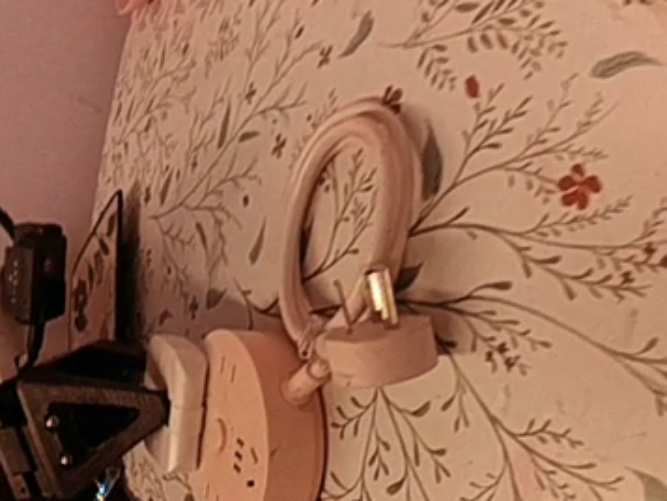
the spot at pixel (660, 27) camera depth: 0.156 m
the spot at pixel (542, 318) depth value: 0.180 m
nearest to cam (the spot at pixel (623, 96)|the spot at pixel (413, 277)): the spot at pixel (623, 96)
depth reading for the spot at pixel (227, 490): 0.281 m
